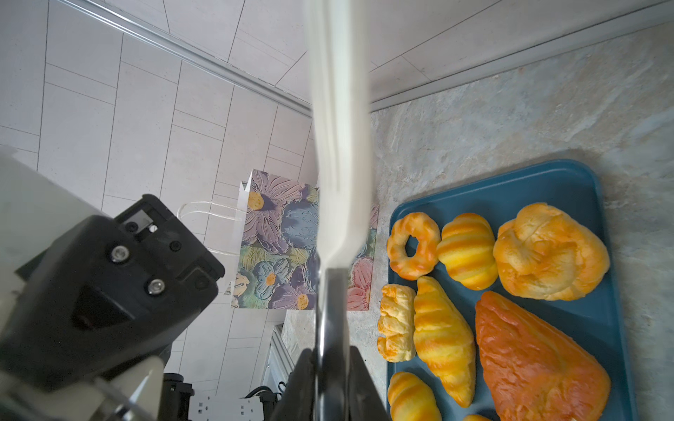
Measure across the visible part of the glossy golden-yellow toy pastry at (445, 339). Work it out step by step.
True span: about 7.4 cm
Opposite edges: (420, 358), (468, 324)
Apparent span = sqrt((468 - 420)^2 + (358 - 324)^2) = 59 px
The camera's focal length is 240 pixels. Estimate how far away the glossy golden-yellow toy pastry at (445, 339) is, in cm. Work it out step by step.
Depth = focal length * true span / apparent span = 240 * 7.4 / 59 = 30.1 cm
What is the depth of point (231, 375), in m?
0.877
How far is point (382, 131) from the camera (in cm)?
53.9
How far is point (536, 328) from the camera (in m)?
0.240
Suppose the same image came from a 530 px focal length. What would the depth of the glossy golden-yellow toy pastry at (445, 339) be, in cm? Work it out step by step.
Depth = focal length * true span / apparent span = 530 * 7.4 / 59 = 66.5 cm
